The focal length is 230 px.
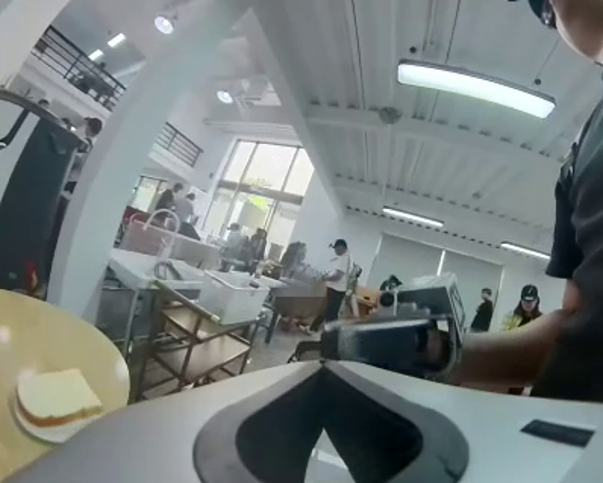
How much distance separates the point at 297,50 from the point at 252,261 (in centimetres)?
298.6

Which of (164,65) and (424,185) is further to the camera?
(424,185)

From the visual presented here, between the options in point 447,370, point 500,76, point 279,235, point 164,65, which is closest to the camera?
point 447,370

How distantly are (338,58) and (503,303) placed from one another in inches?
198.09

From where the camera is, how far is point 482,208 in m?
3.204

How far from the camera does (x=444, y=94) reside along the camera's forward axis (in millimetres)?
1619

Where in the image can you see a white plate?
(41, 432)

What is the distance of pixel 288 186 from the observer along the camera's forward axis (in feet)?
14.213

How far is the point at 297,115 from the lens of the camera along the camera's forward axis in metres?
2.410

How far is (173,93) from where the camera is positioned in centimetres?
99.5

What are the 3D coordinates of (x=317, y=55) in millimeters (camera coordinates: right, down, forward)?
(111, -1696, 1749)

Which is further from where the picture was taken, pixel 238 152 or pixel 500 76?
pixel 238 152

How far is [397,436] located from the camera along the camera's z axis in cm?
5.9

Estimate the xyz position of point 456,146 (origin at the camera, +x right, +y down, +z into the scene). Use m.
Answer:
(1.551, -0.981, 1.920)

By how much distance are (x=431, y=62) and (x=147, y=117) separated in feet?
5.675

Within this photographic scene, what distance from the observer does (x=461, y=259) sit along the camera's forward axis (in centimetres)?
381.3

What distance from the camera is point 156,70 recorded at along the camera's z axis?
867mm

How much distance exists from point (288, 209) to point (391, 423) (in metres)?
4.274
